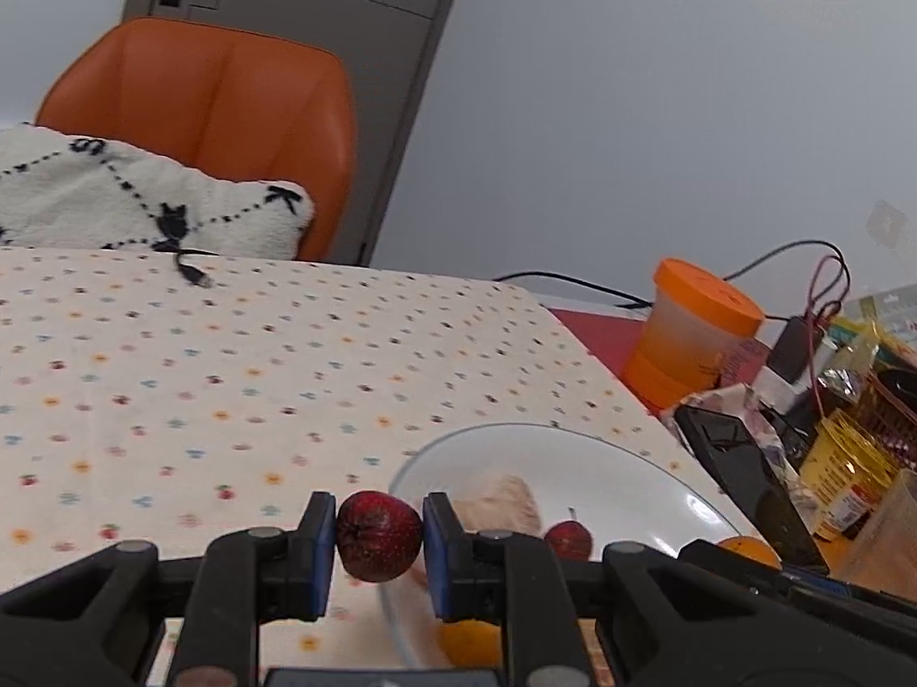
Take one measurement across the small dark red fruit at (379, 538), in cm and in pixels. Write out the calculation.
Real size ≈ 2.3 cm
Opposite edges: (379, 491), (379, 583)
Apparent size = 583 - 491 = 92 px
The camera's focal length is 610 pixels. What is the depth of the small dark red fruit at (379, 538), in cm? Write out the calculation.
Depth = focal length * real size / apparent size = 610 * 2.3 / 92 = 15.2 cm
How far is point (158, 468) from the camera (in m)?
0.26
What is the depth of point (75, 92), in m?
0.71
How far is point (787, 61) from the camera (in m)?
0.71
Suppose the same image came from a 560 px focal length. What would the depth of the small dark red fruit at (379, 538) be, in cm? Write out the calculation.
Depth = focal length * real size / apparent size = 560 * 2.3 / 92 = 14.0 cm
